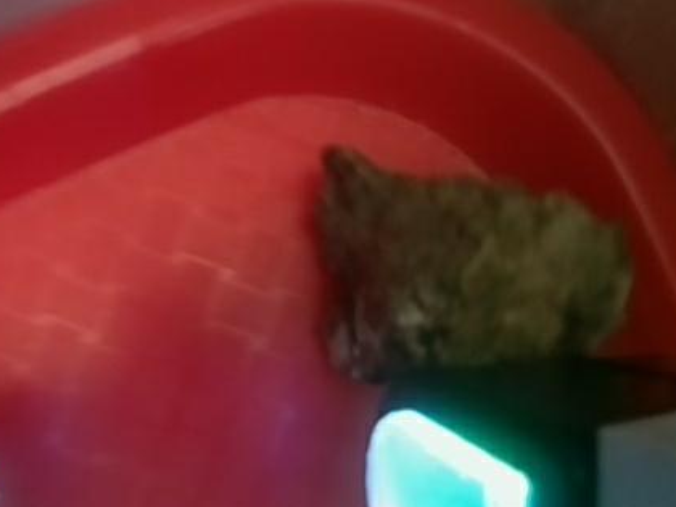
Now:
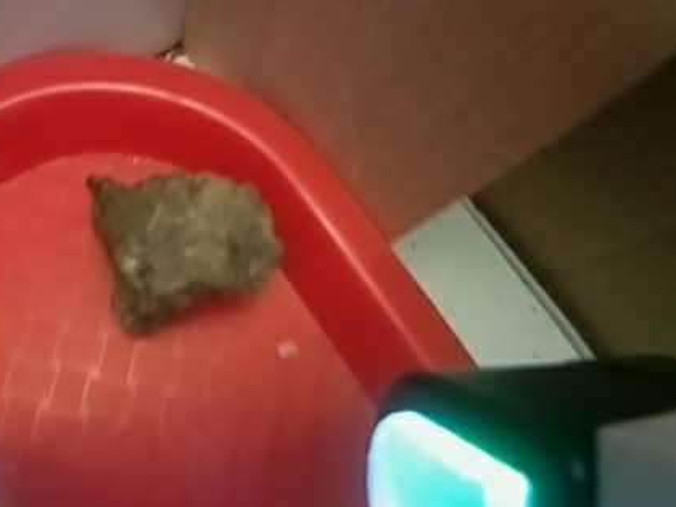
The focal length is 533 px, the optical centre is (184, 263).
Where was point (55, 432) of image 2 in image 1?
[230, 492]
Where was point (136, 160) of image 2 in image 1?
[376, 113]
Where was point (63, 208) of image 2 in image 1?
[266, 172]
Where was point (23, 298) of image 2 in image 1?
[201, 298]
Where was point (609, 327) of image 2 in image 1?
out of view
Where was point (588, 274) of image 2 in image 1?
out of view
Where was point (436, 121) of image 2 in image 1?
out of view
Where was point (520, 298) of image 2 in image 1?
out of view
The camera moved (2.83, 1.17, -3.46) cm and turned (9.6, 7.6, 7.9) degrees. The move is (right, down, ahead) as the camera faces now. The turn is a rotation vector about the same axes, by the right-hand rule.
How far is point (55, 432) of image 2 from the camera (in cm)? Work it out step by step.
In image 1: (230, 492)
Lens distortion: small
With the camera's turn undone = (230, 492) rotated by (-9.6, -7.6, -7.9) degrees = (200, 600)
Parallax in y = 600 - 432 = 168 px
Pixels from centre = 600 - 263 = 337 px
Depth = (focal length * move down - pixels from centre * move ahead) / parallax = (533 * 1.17 - 337 * (-3.46)) / 168 = (623.61 - (-1166.02)) / 168 = 1789.63 / 168 = 10.7 cm
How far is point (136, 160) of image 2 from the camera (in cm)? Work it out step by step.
In image 1: (376, 113)
Lens distortion: small
With the camera's turn undone = (376, 113) rotated by (-9.6, -7.6, -7.9) degrees = (280, 191)
Parallax in x = 280 - 136 = 144 px
Pixels from centre = 280 - 184 = 96 px
Depth = (focal length * move right - pixels from centre * move ahead) / parallax = (533 * 2.83 - 96 * (-3.46)) / 144 = (1508.39 - (-332.16)) / 144 = 1840.55 / 144 = 12.8 cm
